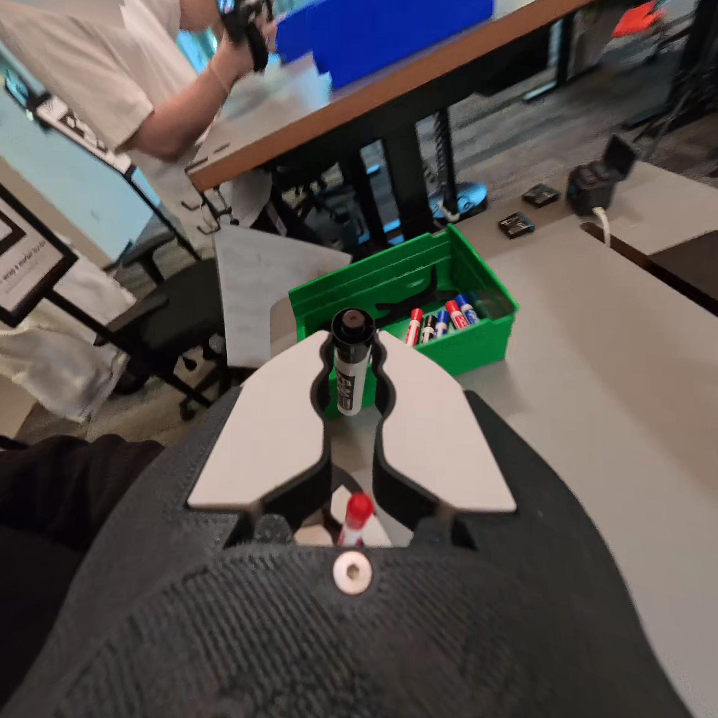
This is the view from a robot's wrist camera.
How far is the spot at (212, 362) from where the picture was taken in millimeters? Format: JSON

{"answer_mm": 1696}

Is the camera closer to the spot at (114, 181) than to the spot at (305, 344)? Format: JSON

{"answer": false}

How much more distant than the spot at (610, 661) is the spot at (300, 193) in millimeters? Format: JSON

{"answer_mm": 2252}

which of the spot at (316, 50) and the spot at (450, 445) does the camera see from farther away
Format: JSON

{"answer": "spot at (316, 50)"}

